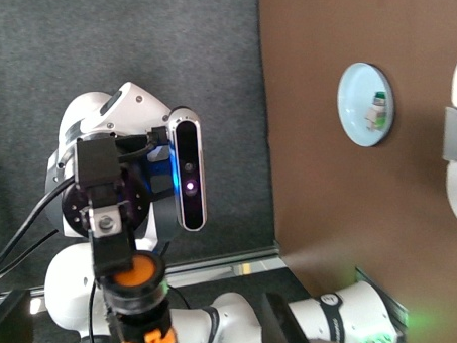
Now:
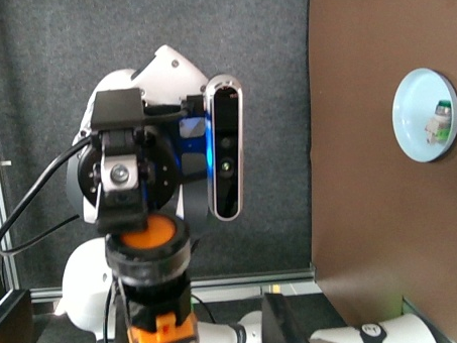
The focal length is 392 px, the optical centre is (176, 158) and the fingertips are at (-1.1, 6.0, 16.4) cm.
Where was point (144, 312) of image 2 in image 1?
[135, 331]
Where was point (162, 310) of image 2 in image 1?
[150, 328]
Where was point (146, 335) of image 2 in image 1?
out of view
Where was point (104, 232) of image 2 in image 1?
[100, 274]
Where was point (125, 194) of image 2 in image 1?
[112, 239]
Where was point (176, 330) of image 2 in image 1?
[161, 341]
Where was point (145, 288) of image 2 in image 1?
[135, 314]
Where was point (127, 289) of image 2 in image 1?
[120, 316]
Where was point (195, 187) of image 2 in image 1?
[163, 200]
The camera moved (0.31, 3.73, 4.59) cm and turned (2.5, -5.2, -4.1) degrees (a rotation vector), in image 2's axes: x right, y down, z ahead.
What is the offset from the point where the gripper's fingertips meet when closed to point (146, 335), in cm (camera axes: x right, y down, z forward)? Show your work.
Same point in image 1: out of view, so can't triangulate
Estimated depth: about 22.7 cm
Right of the camera = (x - centre x) * depth / focal length = (146 - 176) * 22.7 / 392 = -1.7 cm
Down from the camera = (y - centre y) * depth / focal length = (335 - 158) * 22.7 / 392 = 10.2 cm
From the fingertips = (right, down, depth) - fingertips = (-1.7, 10.2, 22.7) - (-1.1, 6.0, 16.4) = (-0.6, 4.2, 6.3) cm
Would closing now pinch that exact spot? no
